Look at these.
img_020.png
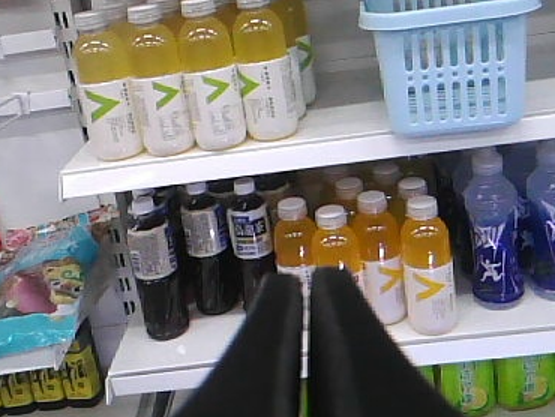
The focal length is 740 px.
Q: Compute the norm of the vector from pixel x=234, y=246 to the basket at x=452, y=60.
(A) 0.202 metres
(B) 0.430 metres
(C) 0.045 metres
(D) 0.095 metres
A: B
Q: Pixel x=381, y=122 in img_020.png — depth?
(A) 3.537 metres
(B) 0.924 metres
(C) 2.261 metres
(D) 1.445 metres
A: B
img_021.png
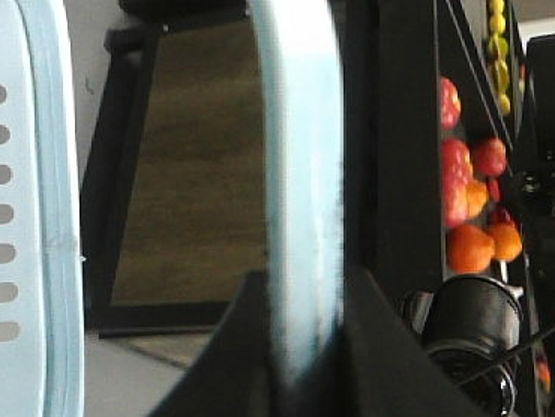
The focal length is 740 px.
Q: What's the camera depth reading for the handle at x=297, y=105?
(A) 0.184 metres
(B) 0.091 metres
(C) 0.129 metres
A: B
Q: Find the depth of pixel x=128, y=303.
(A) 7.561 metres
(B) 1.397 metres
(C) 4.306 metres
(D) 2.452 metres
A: B
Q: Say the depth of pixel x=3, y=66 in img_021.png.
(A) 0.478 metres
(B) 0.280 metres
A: B
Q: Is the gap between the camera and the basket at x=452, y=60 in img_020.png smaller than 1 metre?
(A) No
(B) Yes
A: B
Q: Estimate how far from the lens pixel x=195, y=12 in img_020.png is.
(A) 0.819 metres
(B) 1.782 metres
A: A
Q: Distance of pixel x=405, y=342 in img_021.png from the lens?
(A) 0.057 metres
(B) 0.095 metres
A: B
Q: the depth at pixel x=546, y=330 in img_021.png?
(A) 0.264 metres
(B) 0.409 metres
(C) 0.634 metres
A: B
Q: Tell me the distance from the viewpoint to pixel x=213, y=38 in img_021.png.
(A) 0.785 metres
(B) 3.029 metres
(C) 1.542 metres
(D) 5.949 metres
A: C
